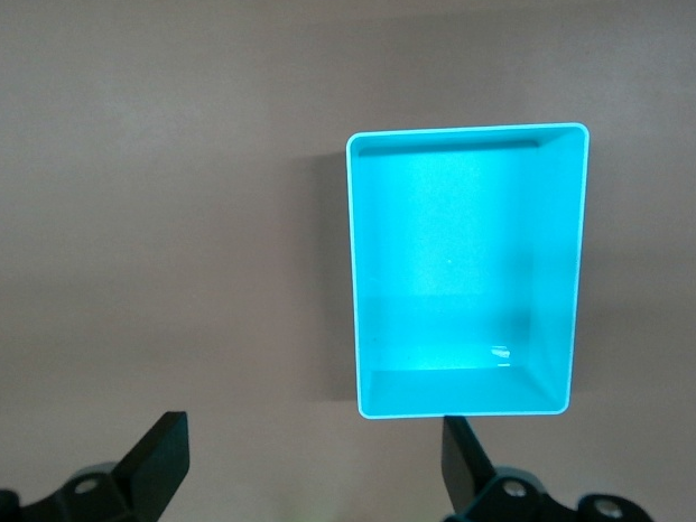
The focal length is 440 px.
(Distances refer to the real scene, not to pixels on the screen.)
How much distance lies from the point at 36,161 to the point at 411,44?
1.508 ft

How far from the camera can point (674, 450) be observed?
56.5 cm

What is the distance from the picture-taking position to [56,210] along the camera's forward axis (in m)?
0.525

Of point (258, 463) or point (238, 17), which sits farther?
point (258, 463)

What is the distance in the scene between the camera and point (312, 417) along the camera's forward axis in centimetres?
57.3

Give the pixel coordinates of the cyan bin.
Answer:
(358,275)

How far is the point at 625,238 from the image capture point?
1.673ft

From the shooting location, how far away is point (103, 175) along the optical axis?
1.689 feet

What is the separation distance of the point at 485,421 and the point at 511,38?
0.466 metres

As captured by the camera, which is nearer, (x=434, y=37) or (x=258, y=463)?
(x=434, y=37)

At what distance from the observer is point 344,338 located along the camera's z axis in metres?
0.549

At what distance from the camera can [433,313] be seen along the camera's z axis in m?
0.540

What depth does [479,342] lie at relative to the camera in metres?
0.547

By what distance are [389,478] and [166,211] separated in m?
0.459

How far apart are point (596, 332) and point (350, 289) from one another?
1.026 feet

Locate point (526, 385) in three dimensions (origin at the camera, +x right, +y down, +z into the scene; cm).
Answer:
(21.0, 14.7, 50.6)

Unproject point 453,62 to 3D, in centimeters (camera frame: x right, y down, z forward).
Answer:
(11.6, -21.9, 47.7)

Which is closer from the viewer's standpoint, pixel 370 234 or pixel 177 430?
pixel 177 430
